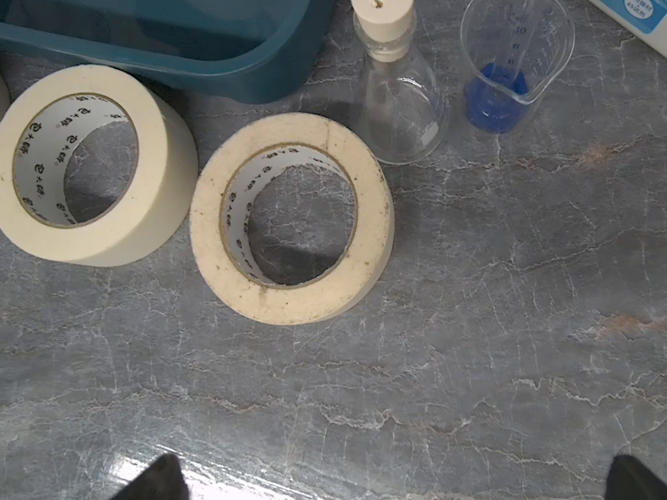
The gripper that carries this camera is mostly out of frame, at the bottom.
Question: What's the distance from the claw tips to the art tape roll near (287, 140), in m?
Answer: 0.202

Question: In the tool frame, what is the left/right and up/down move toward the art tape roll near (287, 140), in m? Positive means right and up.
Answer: [-0.065, 0.022]

